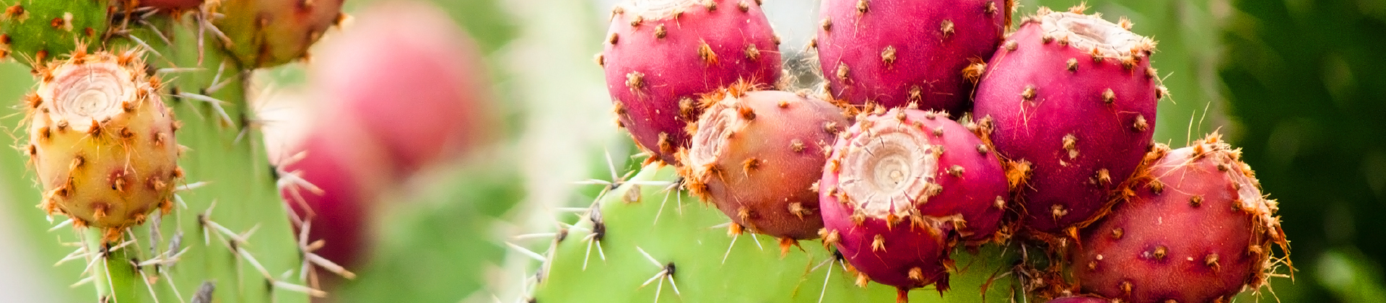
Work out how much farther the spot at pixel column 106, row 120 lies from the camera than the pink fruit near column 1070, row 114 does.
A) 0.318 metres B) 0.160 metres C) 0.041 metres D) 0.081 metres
D
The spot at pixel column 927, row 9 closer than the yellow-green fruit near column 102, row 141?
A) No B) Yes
B
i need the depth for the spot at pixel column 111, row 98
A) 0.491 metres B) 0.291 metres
A
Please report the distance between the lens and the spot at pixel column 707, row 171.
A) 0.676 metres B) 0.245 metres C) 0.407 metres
C
